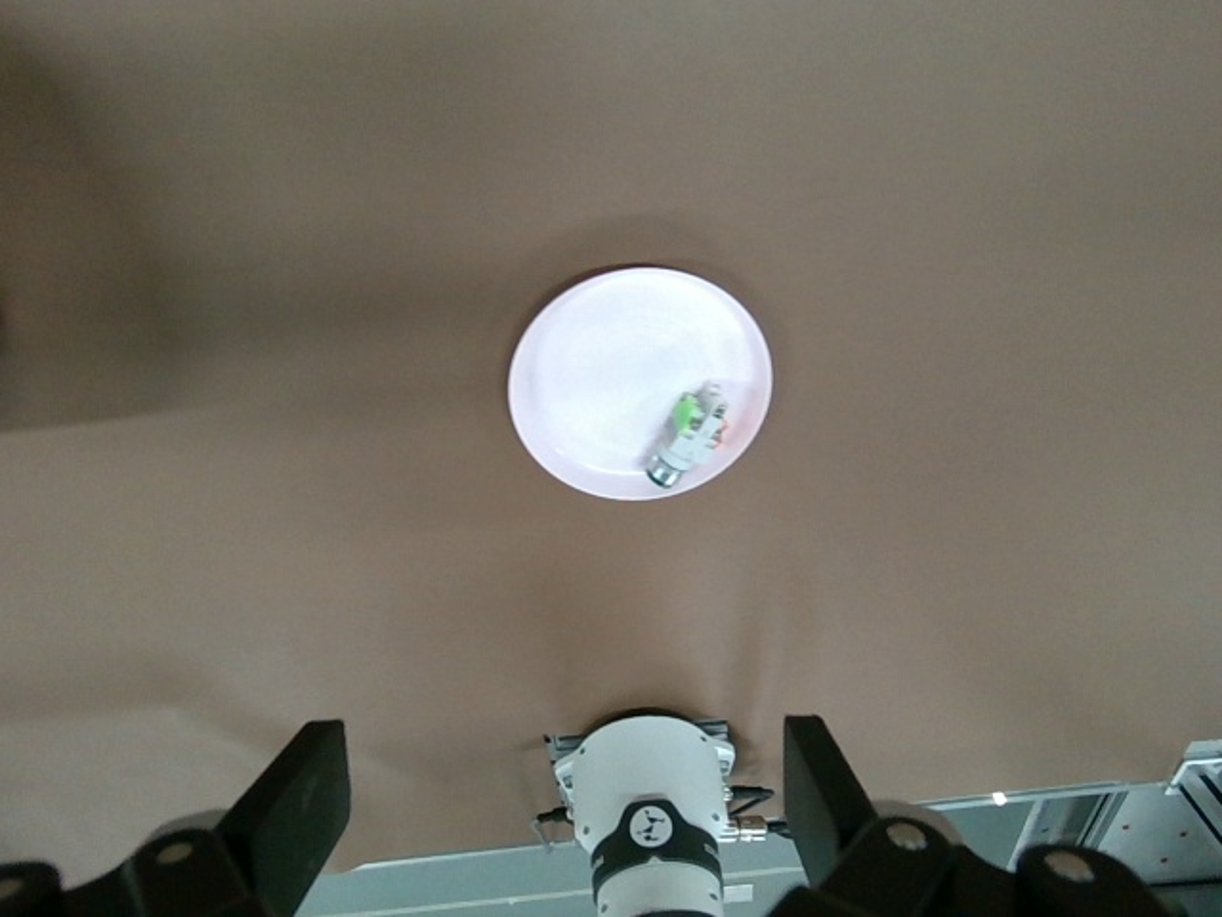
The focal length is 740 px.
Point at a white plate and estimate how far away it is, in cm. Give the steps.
Location: (631, 339)
Opposite edges: (508, 383), (770, 383)
Apparent size = 770 - 508 = 262 px
Physical size ≈ 18.4 cm
Depth = focal length · physical size / apparent size = 740 · 18.4 / 262 = 52.0 cm
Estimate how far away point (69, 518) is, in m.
0.571
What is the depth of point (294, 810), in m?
0.124
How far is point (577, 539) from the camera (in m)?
0.612
